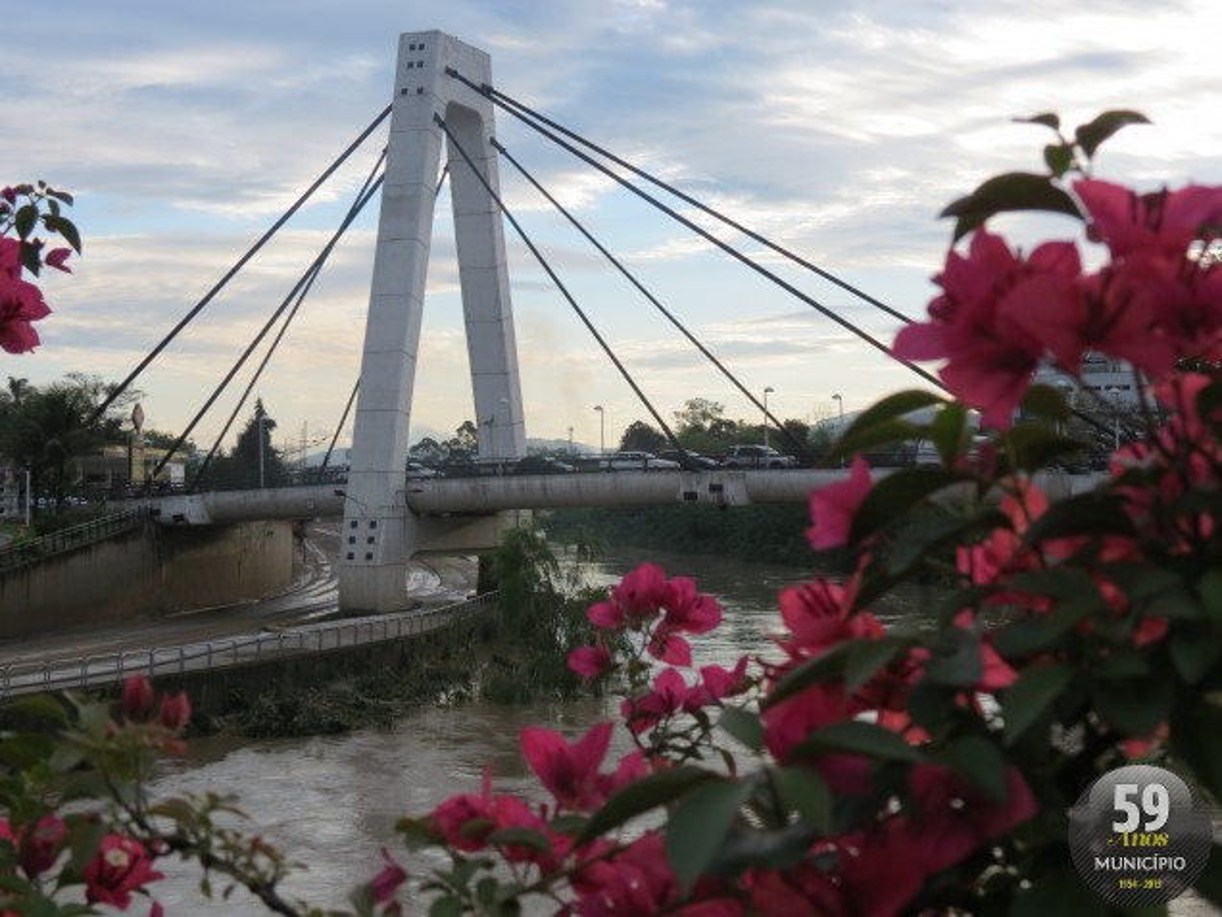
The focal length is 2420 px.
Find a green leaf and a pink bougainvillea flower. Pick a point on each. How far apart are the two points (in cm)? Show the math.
Green leaf: at (1007, 200), depth ≈ 77.5 cm
Pink bougainvillea flower: at (992, 322), depth ≈ 77.0 cm
Gap across the image ≈ 3.9 cm
Depth gap = 77.5 - 77.0 = 0.5 cm
Distance = sqrt(gap across the image^2 + depth gap^2) = sqrt(3.9^2 + 0.5^2) = 3.9 cm
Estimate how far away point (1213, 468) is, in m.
0.770
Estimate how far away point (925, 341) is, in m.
0.772
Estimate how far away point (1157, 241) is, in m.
0.768
